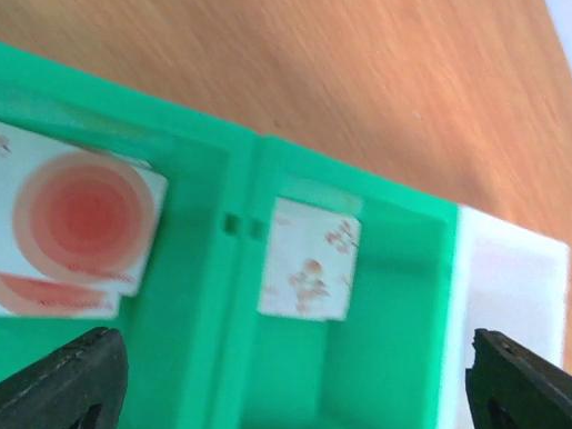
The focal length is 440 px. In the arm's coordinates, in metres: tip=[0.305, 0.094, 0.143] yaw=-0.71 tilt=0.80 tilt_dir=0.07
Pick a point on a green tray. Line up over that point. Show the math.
Green tray: pixel (236, 386)
Going straight down, the gripper lands at: (187, 310)
Error right in the picture: about 0.015 m
Error up in the picture: about -0.025 m
Picture right, in the arm's axes = (cos(yaw), sin(yaw)) = (cos(-0.71), sin(-0.71)) = (0.758, -0.652)
Picture up, in the arm's axes = (-sin(yaw), cos(yaw)) = (0.652, 0.758)
Move = error right * picture right + error up * picture up = 0.015 * (0.758, -0.652) + (-0.025) * (0.652, 0.758) = (-0.005, -0.029) m
Goal = tip + move = (0.305, 0.094) + (-0.005, -0.029) = (0.300, 0.065) m
Distance to move = sqrt((-0.005)^2 + (-0.029)^2) = 0.029 m
Lined up already (within 0.02 m)? 0.029 >= 0.02, so no
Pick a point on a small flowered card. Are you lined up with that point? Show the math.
Small flowered card: pixel (312, 249)
Going straight down, the gripper lands at: (187, 310)
Error right in the picture: about 0.091 m
Error up in the picture: about 0.018 m
Picture right, in the arm's axes = (cos(yaw), sin(yaw)) = (cos(-0.71), sin(-0.71)) = (0.758, -0.652)
Picture up, in the arm's axes = (-sin(yaw), cos(yaw)) = (0.652, 0.758)
Move = error right * picture right + error up * picture up = 0.091 * (0.758, -0.652) + 0.018 * (0.652, 0.758) = (0.081, -0.046) m
Goal = tip + move = (0.305, 0.094) + (0.081, -0.046) = (0.386, 0.048) m
Distance to move = sqrt(0.081^2 + (-0.046)^2) = 0.093 m
Lined up (within 0.02 m)? 0.093 >= 0.02, so no
